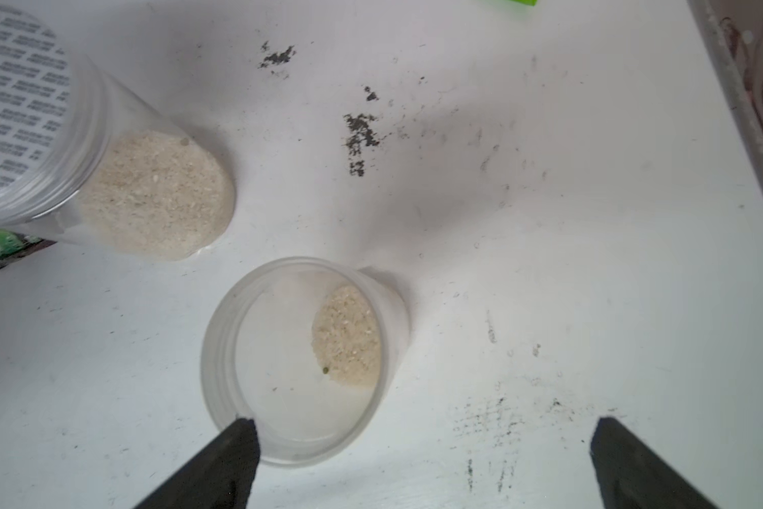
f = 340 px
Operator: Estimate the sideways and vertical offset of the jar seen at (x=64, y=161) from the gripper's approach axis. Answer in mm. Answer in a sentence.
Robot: Aligning the claw with the jar seen at (x=64, y=161) in the end effector's frame takes 141 mm left and 55 mm up.
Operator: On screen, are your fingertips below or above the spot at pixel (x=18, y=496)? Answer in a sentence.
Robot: In the picture, the fingertips are above the spot at pixel (x=18, y=496).
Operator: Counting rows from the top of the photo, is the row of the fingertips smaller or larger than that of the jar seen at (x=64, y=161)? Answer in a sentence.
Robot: The row number is larger for the fingertips.
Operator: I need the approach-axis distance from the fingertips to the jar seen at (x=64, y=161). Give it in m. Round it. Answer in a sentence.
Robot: Only counting the approach direction, the jar seen at (x=64, y=161) is forward of the fingertip plane by 0.07 m.
